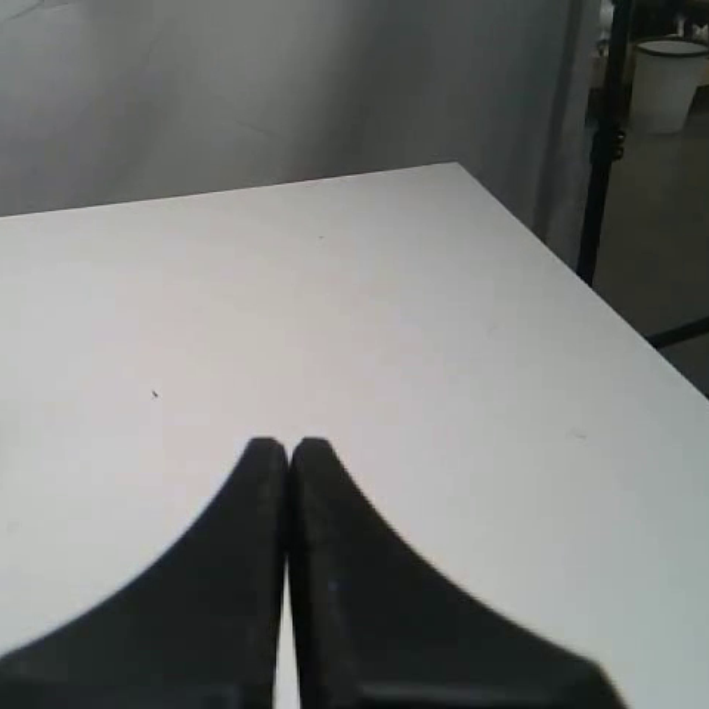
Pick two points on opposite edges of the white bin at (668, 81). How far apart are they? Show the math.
True span: about 36.6 cm
Edge pixels: (666, 133), (674, 37)
Span in pixels = sqrt((674 - 666)^2 + (133 - 37)^2) = 96 px
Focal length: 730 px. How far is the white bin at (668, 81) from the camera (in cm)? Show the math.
Distance from the camera = focal length * true span / span in pixels = 730 * 36.6 / 96 = 278.3 cm
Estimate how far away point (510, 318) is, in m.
0.467
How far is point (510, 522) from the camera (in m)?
0.331
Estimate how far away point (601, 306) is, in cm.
47.4
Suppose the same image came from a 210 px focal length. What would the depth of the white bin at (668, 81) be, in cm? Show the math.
Distance from the camera = focal length * true span / span in pixels = 210 * 36.6 / 96 = 80.1 cm
